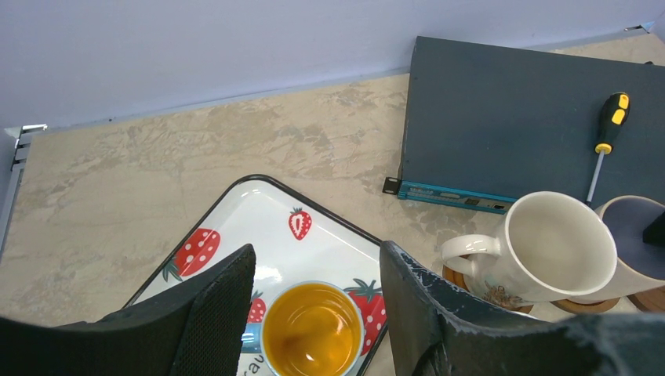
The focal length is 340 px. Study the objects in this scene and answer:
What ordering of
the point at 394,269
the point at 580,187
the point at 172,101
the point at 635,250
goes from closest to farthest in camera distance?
the point at 394,269 → the point at 635,250 → the point at 580,187 → the point at 172,101

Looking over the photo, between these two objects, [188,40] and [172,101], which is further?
[172,101]

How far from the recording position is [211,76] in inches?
21.16

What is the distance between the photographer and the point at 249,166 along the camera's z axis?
0.491 m

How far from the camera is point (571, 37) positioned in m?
0.642

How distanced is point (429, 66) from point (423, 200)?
0.718ft

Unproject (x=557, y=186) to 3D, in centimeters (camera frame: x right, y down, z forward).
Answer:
(28.2, -0.7, 42.7)

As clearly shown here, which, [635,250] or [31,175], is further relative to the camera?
[31,175]

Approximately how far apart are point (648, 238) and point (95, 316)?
1.983 ft

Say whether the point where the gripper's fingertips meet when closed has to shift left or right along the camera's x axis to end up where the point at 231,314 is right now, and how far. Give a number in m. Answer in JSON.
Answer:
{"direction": "left", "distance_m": 0.027}

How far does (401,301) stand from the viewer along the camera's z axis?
0.326 ft

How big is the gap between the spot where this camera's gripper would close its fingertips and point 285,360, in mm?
176

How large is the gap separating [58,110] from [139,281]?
327mm

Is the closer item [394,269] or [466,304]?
[466,304]

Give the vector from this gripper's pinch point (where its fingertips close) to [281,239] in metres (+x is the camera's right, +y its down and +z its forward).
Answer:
(-0.065, 0.037, 0.286)

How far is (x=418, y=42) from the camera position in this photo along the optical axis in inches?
21.72

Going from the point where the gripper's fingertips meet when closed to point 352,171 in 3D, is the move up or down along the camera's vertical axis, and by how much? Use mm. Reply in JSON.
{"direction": "up", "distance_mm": 54}

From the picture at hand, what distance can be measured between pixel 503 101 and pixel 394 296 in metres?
0.475

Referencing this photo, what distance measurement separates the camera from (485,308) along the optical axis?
2.99 inches

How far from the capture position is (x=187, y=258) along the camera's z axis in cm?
41.9

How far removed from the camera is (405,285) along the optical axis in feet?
0.308

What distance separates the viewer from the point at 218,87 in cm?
55.6

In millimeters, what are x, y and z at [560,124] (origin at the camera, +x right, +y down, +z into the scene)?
(316, -95, 473)

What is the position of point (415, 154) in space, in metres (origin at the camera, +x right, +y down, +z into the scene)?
(0.103, -0.048, 0.448)

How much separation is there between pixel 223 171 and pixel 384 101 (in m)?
0.277

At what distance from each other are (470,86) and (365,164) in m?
0.200

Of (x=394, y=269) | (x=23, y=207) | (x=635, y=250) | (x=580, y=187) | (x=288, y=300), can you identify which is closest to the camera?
(x=394, y=269)
